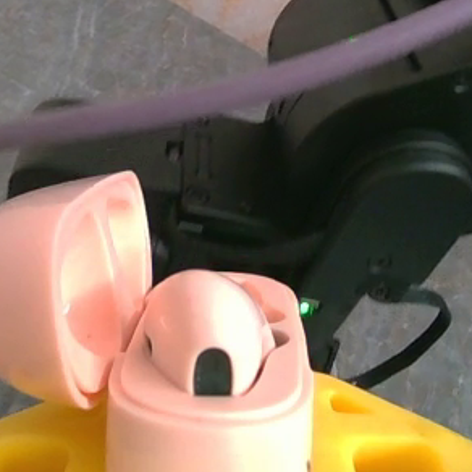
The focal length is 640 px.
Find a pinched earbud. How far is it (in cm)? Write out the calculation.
Position in the image: (207, 332)
Edges: (145, 302), (263, 364)
Apparent size = √((263 − 145)² + (364 − 302)²) = 133 px
Actual size ≈ 1.3 cm
Depth = focal length × actual size / apparent size = 640 × 1.3 / 133 = 6.3 cm
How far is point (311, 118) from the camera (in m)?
0.16
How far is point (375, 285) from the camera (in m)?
0.17
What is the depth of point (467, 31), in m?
0.15
